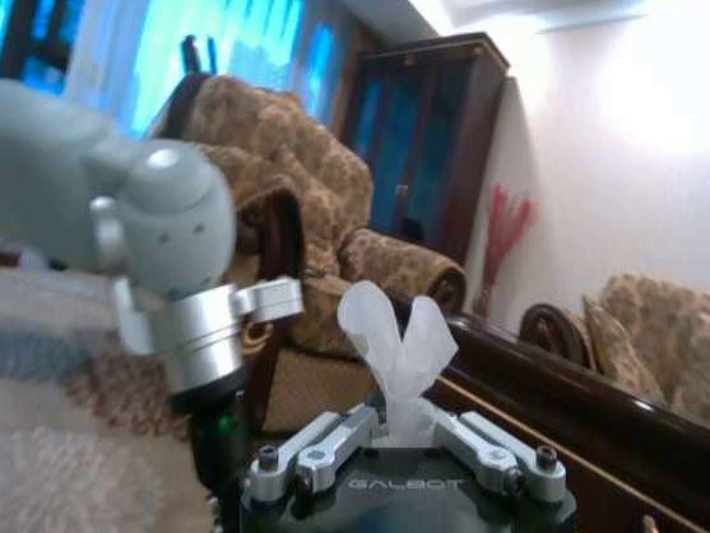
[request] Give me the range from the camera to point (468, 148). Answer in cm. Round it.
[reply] approximately 312 cm
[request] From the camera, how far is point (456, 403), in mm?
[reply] approximately 855 mm
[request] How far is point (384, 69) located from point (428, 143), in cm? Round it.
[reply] approximately 88 cm
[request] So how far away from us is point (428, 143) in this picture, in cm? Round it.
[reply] approximately 334 cm
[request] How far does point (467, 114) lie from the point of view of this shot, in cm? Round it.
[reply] approximately 305 cm
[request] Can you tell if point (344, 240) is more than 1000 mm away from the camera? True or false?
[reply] true
